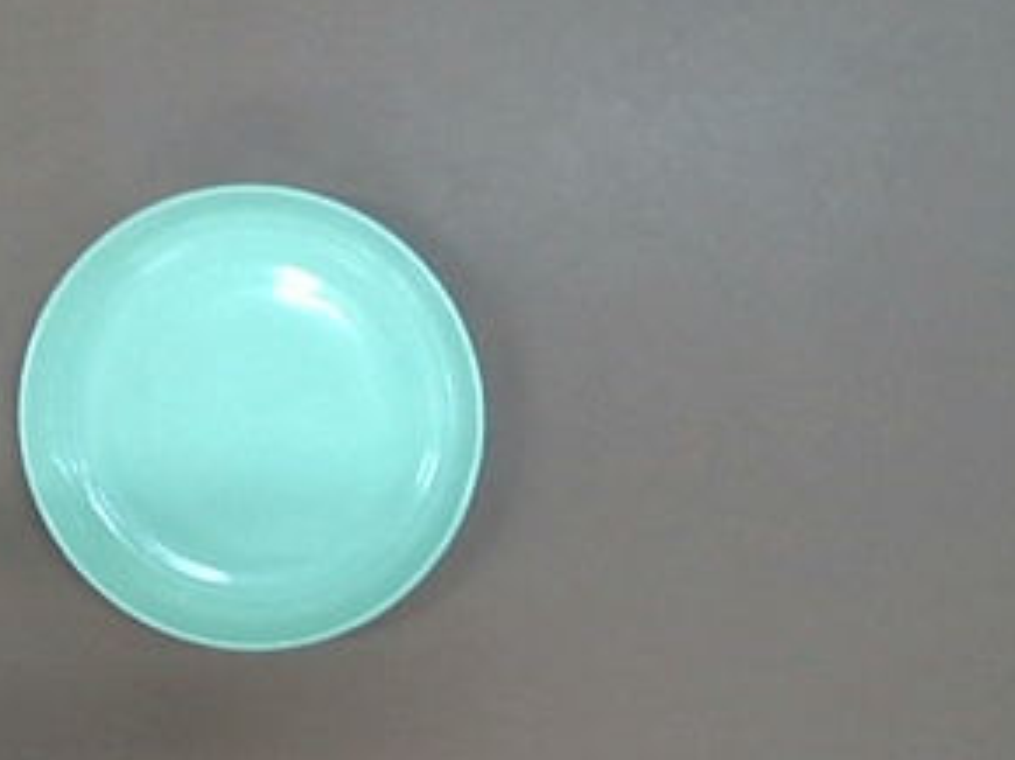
Q: width of the plate at column 246, row 390?
A: around 198 mm
